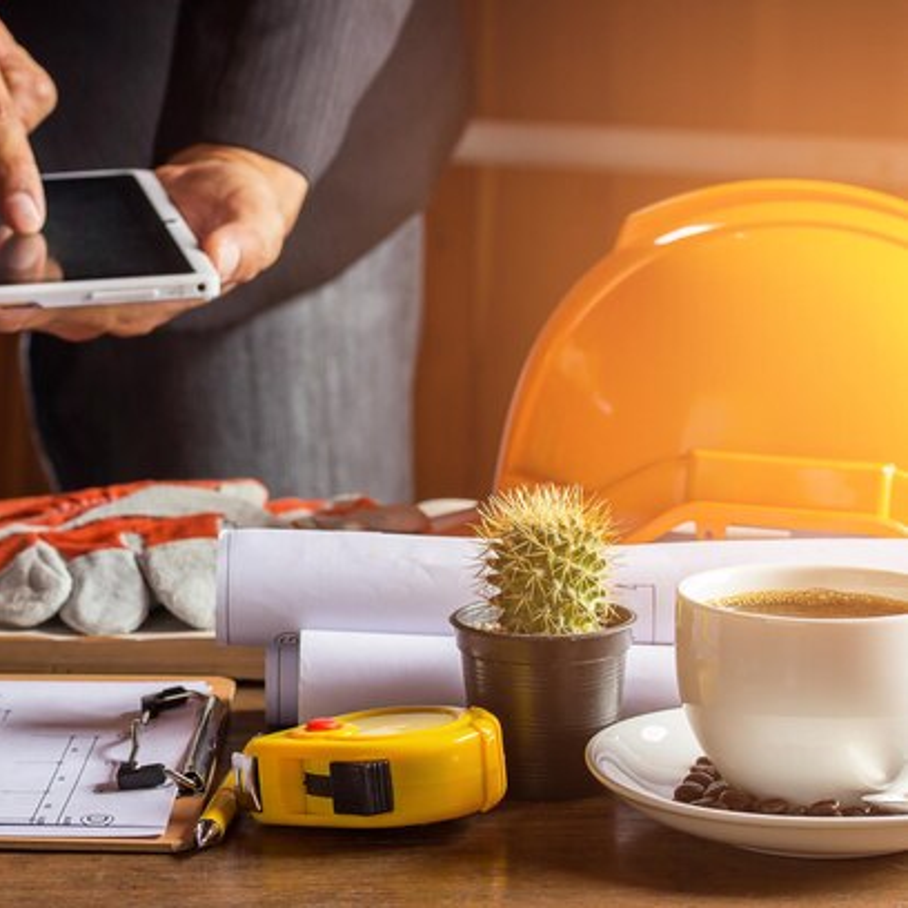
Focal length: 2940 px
Which is closest to the camera between the work glove at <105, 550> and the metal flower pot at <544, 697>? -> the metal flower pot
real length of the yellow tape measure at <374, 768>? -> 8.3cm
The metal flower pot at <544, 697>, length end to end? -> 7.0cm
